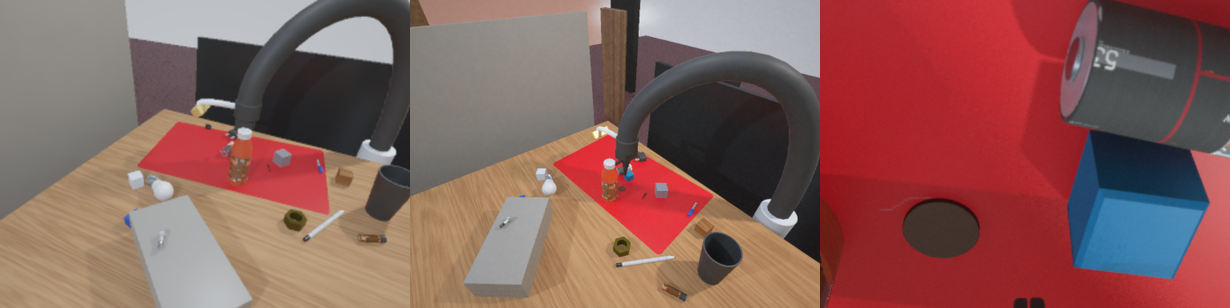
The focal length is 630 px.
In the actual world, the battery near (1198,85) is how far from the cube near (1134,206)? ~3.1 cm.
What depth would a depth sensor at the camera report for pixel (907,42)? ~14.0 cm.
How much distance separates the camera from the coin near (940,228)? ~17.1 cm.
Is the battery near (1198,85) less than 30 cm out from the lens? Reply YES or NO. YES.
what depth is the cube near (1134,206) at ~13.7 cm.
